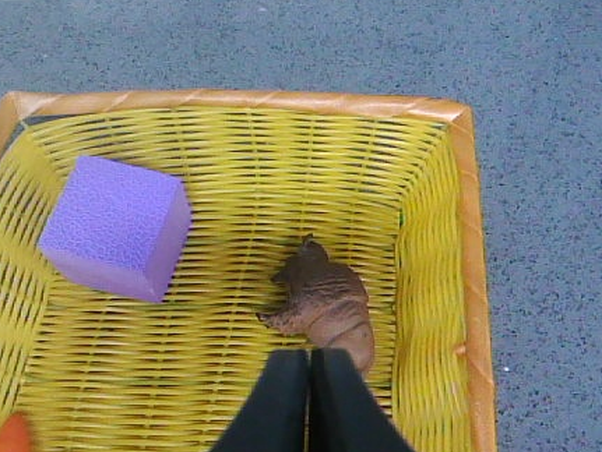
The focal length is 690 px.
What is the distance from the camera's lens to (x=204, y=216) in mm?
441

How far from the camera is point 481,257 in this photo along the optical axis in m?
0.361

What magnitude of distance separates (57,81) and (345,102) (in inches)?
9.04

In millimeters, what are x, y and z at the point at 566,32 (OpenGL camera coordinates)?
(197, 143, -513)

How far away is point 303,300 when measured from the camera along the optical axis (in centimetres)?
38.8

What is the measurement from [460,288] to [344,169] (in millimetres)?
119

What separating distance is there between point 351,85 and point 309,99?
93 millimetres

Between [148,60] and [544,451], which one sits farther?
[148,60]

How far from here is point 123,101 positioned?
41.9 cm

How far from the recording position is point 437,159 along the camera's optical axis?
1.349 feet

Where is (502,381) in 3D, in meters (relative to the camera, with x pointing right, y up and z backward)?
(0.115, -0.089, -0.393)

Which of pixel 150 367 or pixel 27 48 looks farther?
pixel 27 48

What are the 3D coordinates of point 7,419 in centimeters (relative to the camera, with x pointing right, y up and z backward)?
(-15.9, -10.5, -37.8)

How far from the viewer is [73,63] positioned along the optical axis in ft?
1.709

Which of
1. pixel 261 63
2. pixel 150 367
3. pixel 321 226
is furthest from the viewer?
pixel 261 63

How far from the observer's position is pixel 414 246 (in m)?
0.411

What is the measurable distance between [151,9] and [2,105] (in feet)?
0.555

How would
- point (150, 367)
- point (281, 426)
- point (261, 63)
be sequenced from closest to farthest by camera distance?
point (281, 426)
point (150, 367)
point (261, 63)

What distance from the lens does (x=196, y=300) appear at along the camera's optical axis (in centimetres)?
41.8

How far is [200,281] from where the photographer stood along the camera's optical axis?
0.424 meters

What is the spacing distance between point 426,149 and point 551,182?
96mm

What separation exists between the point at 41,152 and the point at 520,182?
1.007ft

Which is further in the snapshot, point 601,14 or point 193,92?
point 601,14
